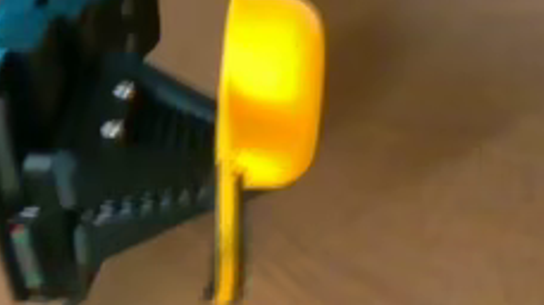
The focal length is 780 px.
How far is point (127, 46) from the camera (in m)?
0.324
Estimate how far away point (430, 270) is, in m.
0.490
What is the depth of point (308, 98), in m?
0.227
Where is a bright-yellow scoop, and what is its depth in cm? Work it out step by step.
Location: (277, 48)
Opposite edges: (216, 145), (314, 152)
Span in pixels = sqrt((314 - 216)^2 + (152 - 145)^2) = 98 px
Actual span: about 3.0 cm
Depth = focal length * actual span / span in pixels = 780 * 3.0 / 98 = 23.9 cm
